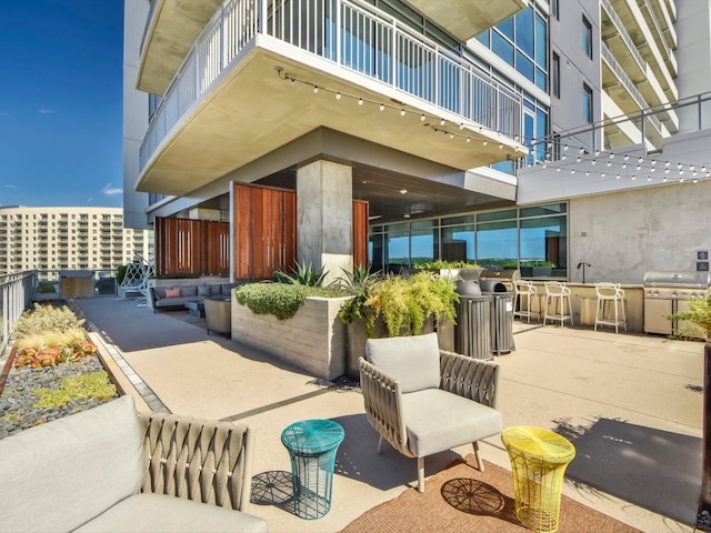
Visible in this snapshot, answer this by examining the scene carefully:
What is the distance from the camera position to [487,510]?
2.26m

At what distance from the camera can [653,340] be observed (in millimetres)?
7258

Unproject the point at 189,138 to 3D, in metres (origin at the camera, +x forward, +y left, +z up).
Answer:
(6.95, 3.25, 2.51)

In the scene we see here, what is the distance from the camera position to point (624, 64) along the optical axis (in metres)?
20.4

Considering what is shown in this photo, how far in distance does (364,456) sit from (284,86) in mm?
4680

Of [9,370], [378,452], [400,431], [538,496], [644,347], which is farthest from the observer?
[644,347]

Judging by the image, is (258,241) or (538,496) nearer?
(538,496)

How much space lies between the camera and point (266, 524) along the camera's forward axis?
158 cm

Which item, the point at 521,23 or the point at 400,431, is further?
the point at 521,23

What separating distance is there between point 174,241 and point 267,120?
26.8ft

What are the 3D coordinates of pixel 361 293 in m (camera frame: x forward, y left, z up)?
(4.80, -0.08, -0.37)

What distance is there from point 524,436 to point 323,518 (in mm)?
1360

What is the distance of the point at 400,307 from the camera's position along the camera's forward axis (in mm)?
4352

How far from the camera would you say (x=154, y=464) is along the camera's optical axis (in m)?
1.85

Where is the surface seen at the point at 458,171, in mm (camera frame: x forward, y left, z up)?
(9438, -2733, 2526)

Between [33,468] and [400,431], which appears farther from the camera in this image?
[400,431]

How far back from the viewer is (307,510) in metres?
2.24

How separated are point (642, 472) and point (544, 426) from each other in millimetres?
794

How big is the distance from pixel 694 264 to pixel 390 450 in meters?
9.85

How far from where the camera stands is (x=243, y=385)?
4566 mm

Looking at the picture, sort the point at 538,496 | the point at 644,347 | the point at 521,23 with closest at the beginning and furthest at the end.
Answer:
the point at 538,496 → the point at 644,347 → the point at 521,23

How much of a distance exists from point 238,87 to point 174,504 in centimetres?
493

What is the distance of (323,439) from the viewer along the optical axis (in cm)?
232
